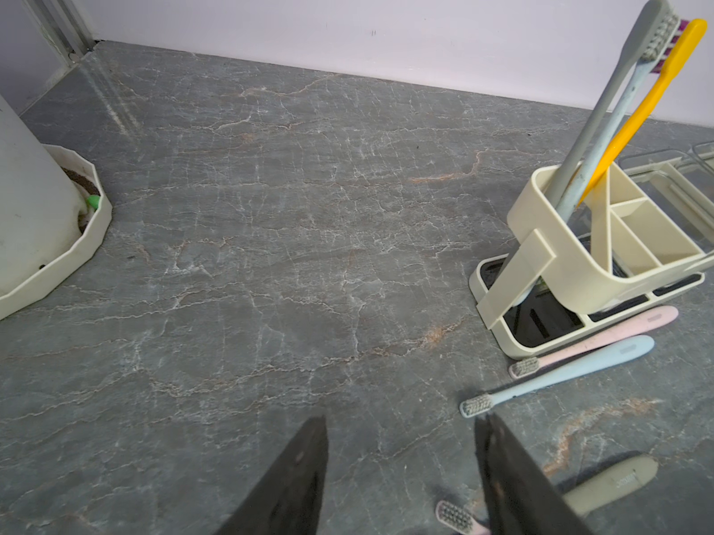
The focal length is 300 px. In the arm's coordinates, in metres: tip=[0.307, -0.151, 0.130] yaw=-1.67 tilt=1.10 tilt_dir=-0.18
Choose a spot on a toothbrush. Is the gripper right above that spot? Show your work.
Toothbrush: at (656, 317)
Spot straight below the gripper: (367, 464)
Gap right in the image ≈ 0.252 m
Gap up in the image ≈ 0.107 m
Image right, in the arm's axes = (cos(yaw), sin(yaw)) = (cos(-1.67), sin(-1.67)) = (-0.099, -0.995)
Image up, in the arm's axes = (-sin(yaw), cos(yaw)) = (0.995, -0.099)
Move = gap right × image right + gap up × image up = 0.252 × (-0.099, -0.995) + 0.107 × (0.995, -0.099) = (0.082, -0.261) m
Goal = tip + move = (0.307, -0.151) + (0.082, -0.261) = (0.389, -0.412) m
Length of the move = √(0.082² + (-0.261)²) = 0.274 m
Lined up (within 0.02 m)? 0.274 ≥ 0.02, so no
